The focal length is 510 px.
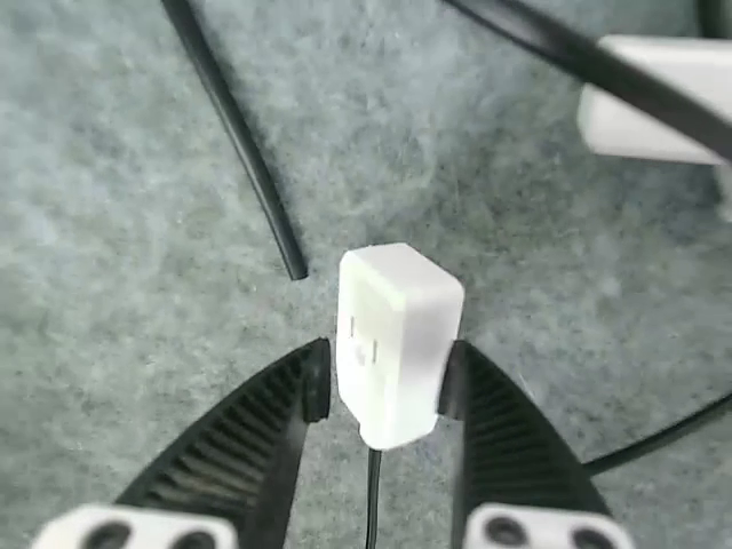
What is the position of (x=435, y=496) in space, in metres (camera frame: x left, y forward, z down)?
(-0.020, 0.180, 0.077)

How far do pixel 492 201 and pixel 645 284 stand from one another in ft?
0.170

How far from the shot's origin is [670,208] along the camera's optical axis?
0.140 meters

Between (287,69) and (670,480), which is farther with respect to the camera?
(670,480)

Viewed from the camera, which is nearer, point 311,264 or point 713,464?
point 311,264

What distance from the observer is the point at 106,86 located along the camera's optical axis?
0.420 feet

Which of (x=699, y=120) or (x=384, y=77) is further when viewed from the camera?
(x=384, y=77)

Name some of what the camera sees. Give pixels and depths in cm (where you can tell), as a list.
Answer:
- grey table (114,229): 14.3 cm
- white held socket (395,325): 11.2 cm
- cropped white block (629,124): 10.5 cm
- thin cord (371,493)

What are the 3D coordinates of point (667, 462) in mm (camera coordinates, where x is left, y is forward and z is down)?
(-97, 173, 63)

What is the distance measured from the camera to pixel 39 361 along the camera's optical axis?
0.527ft

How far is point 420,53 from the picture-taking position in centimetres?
12.5

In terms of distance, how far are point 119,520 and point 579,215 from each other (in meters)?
0.125

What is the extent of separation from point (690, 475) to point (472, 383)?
0.117 meters

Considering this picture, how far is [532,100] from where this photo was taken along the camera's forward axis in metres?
0.129

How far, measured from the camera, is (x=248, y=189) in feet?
0.455

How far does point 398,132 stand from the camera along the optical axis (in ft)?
0.434

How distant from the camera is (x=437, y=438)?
0.561 ft

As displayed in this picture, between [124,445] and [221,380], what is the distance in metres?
0.044
